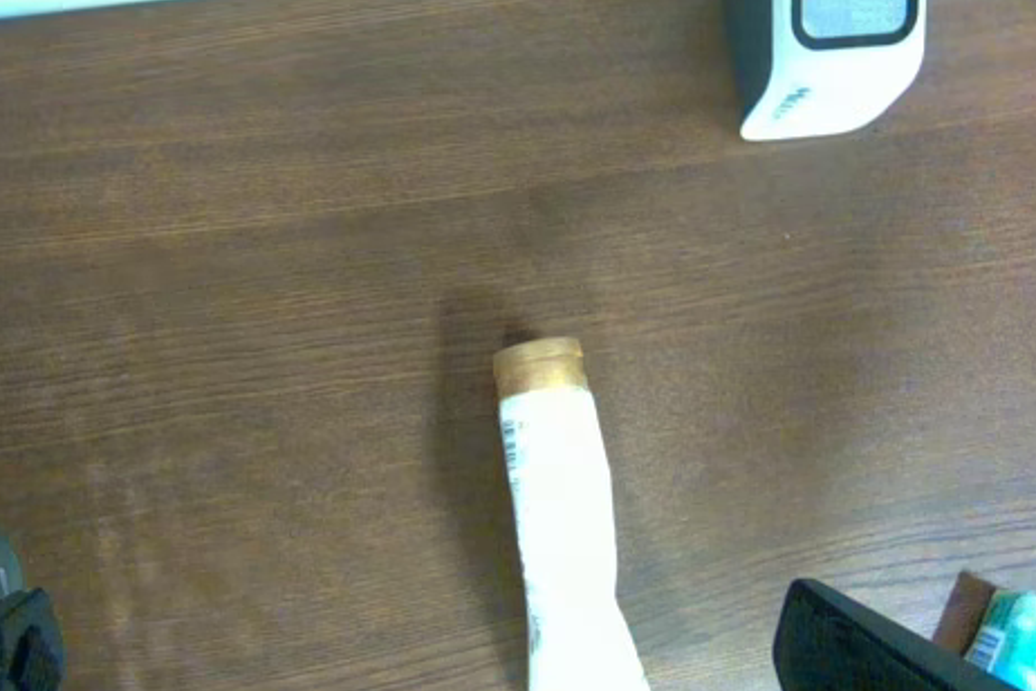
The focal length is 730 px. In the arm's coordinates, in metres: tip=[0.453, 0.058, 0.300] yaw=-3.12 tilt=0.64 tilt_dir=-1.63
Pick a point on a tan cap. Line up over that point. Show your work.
Tan cap: pixel (534, 366)
Spot straight below the gripper: (386, 529)
Gap right in the image: about 0.075 m
Gap up in the image: about 0.085 m
Image right, in the arm's axes = (cos(yaw), sin(yaw)) = (cos(-3.12), sin(-3.12)) = (-1.000, -0.022)
Image up, in the arm's axes = (-sin(yaw), cos(yaw)) = (0.022, -1.000)
Move = gap right * image right + gap up * image up = 0.075 * (-1.000, -0.022) + 0.085 * (0.022, -1.000) = (-0.073, -0.087) m
Goal = tip + move = (0.453, 0.058) + (-0.073, -0.087) = (0.380, -0.029) m
Length of the move = sqrt((-0.073)^2 + (-0.087)^2) = 0.114 m
Lined up before the move (within 0.02 m)? 0.114 >= 0.02, so no
